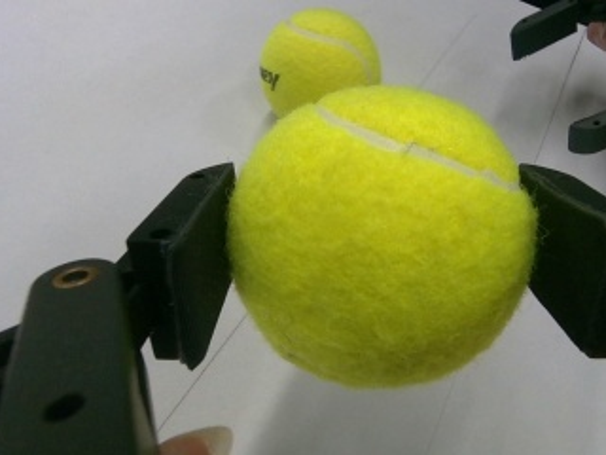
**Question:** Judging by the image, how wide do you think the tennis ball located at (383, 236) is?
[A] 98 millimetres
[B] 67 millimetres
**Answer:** B

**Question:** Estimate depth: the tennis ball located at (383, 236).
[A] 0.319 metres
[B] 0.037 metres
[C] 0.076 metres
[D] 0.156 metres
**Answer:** C

